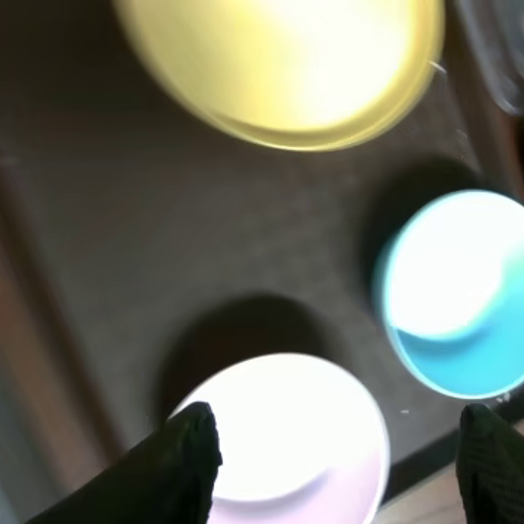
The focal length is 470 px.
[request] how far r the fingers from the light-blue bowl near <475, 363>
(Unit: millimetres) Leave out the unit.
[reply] 231
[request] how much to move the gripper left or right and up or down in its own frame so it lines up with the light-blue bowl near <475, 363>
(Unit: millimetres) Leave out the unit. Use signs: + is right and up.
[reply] (93, -120)
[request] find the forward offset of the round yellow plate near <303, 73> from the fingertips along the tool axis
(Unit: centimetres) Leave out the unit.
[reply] 23.5
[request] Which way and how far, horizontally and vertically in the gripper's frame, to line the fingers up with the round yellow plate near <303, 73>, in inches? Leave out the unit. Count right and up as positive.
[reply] (-0.6, 1.9)
